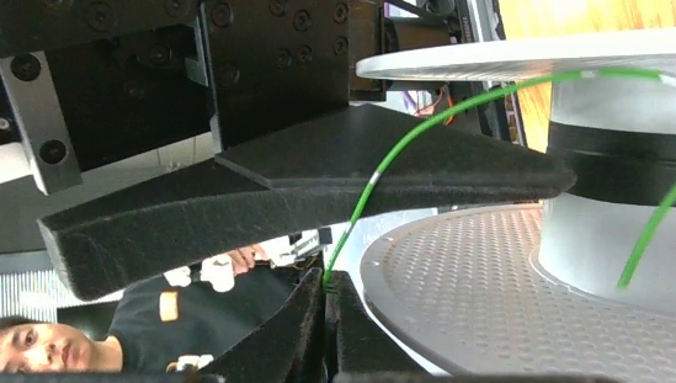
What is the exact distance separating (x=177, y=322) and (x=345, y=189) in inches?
46.74

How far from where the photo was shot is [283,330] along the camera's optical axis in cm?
9.6

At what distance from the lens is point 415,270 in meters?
0.16

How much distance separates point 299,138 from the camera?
148mm

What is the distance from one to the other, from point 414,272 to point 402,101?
35.9 centimetres

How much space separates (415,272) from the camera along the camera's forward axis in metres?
0.16

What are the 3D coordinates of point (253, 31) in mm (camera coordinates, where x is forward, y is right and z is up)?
(143, -22, 42)

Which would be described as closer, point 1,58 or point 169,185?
point 1,58

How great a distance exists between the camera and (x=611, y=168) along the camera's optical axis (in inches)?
5.55

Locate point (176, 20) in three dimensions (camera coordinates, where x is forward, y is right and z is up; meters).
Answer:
(0.127, -0.038, 0.040)

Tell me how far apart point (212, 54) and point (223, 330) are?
3.711 ft

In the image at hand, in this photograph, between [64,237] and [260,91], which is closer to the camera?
[64,237]

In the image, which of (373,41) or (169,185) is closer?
(169,185)

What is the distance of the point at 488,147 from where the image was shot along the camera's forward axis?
0.444ft

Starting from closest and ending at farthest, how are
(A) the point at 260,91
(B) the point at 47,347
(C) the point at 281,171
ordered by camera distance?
1. (C) the point at 281,171
2. (A) the point at 260,91
3. (B) the point at 47,347

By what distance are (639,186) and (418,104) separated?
371 mm

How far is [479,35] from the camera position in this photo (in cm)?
44.0

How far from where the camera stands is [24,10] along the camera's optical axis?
107 mm

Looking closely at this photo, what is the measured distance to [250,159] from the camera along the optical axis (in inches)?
5.37

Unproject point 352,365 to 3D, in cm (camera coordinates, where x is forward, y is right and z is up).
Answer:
(8.0, 0.2, -2.6)

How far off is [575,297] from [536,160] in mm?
47

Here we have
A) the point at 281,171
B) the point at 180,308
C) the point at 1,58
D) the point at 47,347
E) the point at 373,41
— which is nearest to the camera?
the point at 1,58

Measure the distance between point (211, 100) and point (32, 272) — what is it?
13.199ft
